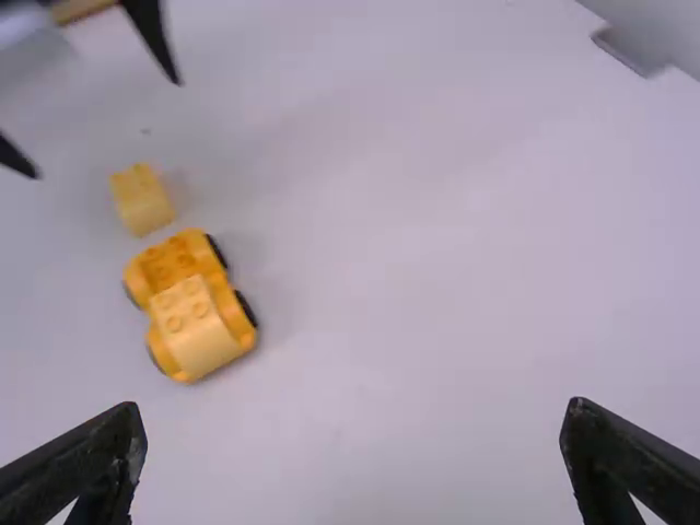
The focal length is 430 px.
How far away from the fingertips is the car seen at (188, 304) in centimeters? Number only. 17.4
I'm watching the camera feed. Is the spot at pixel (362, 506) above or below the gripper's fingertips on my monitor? below
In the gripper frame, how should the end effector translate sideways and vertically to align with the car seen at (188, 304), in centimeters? left: 9.3; down: 5.1
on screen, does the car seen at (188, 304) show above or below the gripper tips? above
